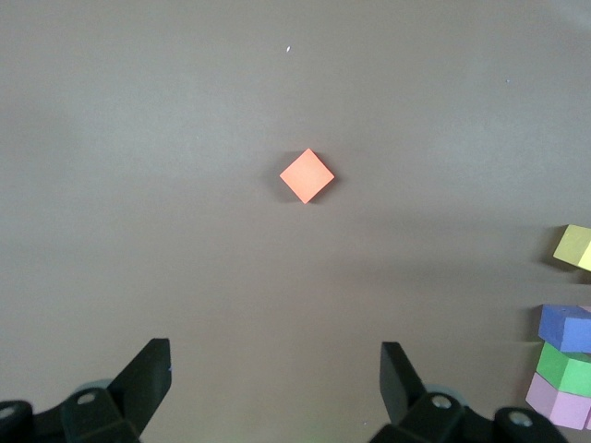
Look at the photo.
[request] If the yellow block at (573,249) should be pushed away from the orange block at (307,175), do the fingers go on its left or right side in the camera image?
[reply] left
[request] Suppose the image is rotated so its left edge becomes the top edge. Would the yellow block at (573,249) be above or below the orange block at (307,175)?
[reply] below
